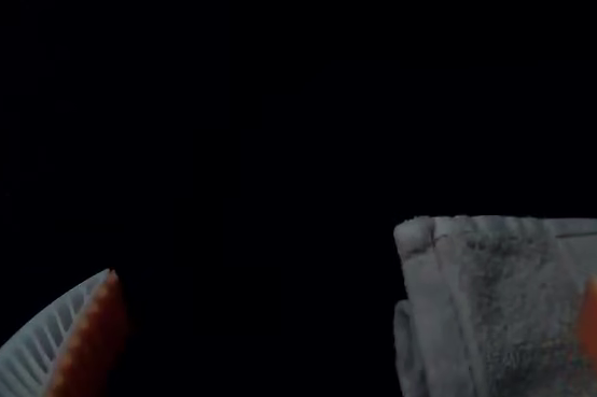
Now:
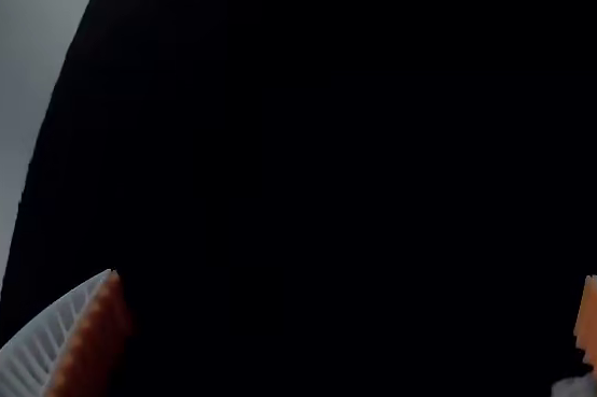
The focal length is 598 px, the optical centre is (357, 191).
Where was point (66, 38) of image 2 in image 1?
out of view
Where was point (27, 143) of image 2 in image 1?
out of view
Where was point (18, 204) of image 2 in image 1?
out of view
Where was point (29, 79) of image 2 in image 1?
out of view
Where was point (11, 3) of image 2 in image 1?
out of view
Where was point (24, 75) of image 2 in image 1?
out of view
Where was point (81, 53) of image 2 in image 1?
out of view
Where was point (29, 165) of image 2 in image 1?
out of view
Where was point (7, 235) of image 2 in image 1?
out of view
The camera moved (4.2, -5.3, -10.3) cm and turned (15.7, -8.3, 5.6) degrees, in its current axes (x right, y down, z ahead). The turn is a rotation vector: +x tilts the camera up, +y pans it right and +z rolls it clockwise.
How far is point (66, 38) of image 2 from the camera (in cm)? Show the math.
In image 1: out of view, so can't triangulate
Depth ≈ 49.6 cm
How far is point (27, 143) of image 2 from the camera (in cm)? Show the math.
In image 1: out of view, so can't triangulate
Depth ≈ 41.5 cm
